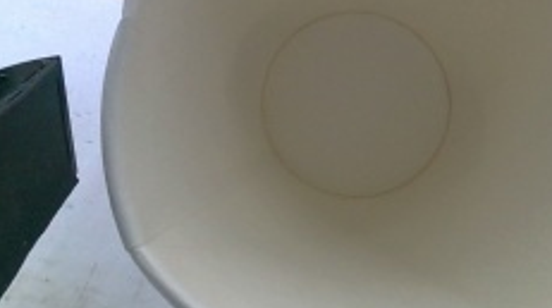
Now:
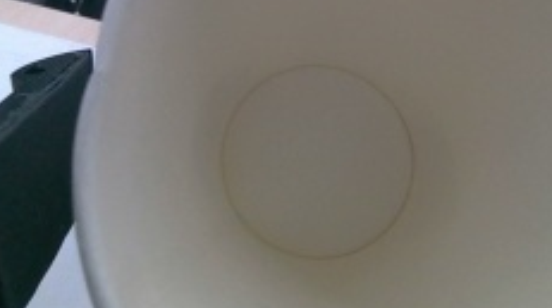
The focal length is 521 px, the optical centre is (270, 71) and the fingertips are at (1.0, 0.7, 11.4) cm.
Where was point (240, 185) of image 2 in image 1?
[281, 128]
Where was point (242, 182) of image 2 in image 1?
[284, 125]
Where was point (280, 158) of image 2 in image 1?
[323, 103]
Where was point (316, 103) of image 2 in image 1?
[361, 49]
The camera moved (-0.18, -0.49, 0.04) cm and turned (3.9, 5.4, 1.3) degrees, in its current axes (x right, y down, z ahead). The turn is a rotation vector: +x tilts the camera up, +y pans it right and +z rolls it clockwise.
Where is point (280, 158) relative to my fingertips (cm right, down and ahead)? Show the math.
Same point in image 1: (323, 103)
Lens distortion: small
Corrected for the turn = (323, 103) rotated by (-3.9, -5.4, -1.3) degrees = (275, 138)
Disparity in y = 138 - 158 = -20 px
Pixels from centre = 138 - 71 = 67 px
Depth = (focal length * move down - pixels from centre * move ahead) / disparity = (521 * (-0.49) - 67 * 0.04) / (-20) = (-255.29 - 2.68) / (-20) = -257.97 / (-20) = 12.9 cm
Right of the camera = (x - centre x) * depth / focal length = (280 - 270) * 12.9 / 521 = 0.2 cm
Down from the camera = (y - centre y) * depth / focal length = (158 - 71) * 12.9 / 521 = 2.2 cm
From the fingertips = (right, down, depth) - fingertips = (0.2, 2.2, 12.9) - (1.0, 0.7, 11.4) = (-0.8, 1.5, 1.5) cm
Between the fingers? no
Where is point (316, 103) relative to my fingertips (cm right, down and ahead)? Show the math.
Same point in image 1: (361, 49)
Lens distortion: small
Corrected for the turn = (361, 49) rotated by (-3.9, -5.4, -1.3) degrees = (311, 83)
Disparity in y = 83 - 103 = -20 px
Pixels from centre = 83 - 71 = 12 px
Depth = (focal length * move down - pixels from centre * move ahead) / disparity = (521 * (-0.49) - 12 * 0.04) / (-20) = (-255.29 - 0.48) / (-20) = -255.77 / (-20) = 12.8 cm
Right of the camera = (x - centre x) * depth / focal length = (316 - 270) * 12.8 / 521 = 1.1 cm
Down from the camera = (y - centre y) * depth / focal length = (103 - 71) * 12.8 / 521 = 0.8 cm
From the fingertips = (right, down, depth) - fingertips = (1.1, 0.8, 12.8) - (1.0, 0.7, 11.4) = (0.1, 0.1, 1.4) cm
Between the fingers? maybe
